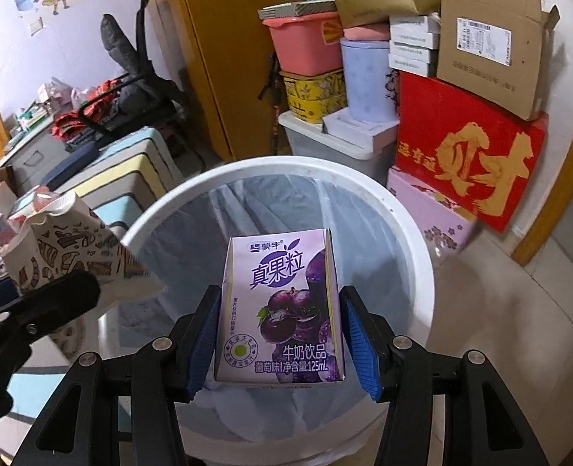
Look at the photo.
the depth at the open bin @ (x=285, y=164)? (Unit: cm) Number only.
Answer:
23.2
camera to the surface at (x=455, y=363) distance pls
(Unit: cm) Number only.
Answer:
6.7
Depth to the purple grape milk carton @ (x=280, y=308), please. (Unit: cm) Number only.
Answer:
10.3
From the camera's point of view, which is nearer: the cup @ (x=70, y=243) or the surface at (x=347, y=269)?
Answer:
cup @ (x=70, y=243)
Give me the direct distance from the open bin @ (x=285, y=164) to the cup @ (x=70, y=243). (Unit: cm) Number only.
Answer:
18.7
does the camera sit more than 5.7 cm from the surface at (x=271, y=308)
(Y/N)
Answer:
Y
